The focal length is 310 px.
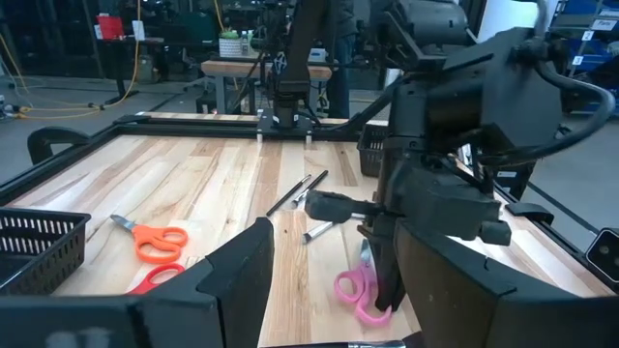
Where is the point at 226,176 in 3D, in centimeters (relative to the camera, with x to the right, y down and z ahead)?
(-14.3, -0.1, 52.8)

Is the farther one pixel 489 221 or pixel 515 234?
pixel 515 234

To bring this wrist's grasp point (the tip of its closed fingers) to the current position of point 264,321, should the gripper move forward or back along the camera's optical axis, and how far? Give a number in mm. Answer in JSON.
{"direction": "forward", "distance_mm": 165}

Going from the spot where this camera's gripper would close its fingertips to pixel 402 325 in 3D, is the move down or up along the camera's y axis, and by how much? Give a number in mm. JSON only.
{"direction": "down", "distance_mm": 114}

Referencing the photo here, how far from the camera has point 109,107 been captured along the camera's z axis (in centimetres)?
349.0

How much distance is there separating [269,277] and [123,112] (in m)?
3.896

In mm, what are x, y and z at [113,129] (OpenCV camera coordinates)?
(-426, -103, 669)

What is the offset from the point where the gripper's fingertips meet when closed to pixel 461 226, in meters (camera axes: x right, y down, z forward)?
(0.096, 0.016, 0.111)

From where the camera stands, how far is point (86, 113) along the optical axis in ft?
10.965

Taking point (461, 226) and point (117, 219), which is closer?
point (461, 226)

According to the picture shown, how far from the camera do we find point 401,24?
0.268 metres

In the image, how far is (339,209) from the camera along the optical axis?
0.903 feet

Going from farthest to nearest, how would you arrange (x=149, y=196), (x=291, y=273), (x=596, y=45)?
(x=596, y=45) → (x=149, y=196) → (x=291, y=273)

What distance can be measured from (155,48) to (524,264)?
426.8 cm

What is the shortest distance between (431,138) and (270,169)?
0.363 metres

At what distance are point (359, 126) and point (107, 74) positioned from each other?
4760 millimetres

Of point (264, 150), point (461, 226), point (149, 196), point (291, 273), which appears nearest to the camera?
point (461, 226)

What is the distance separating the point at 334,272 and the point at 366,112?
0.446m

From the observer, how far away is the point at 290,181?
0.524m

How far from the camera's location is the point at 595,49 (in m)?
3.283

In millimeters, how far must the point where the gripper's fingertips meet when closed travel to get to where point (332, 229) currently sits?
300

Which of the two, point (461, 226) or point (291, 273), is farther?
point (291, 273)

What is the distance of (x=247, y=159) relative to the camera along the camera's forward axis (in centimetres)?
59.6

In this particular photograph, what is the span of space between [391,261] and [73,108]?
4.188m

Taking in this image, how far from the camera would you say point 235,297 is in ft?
0.210

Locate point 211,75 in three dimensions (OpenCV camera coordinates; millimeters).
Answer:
(-601, -607, 1875)

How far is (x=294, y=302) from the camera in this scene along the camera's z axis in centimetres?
29.6
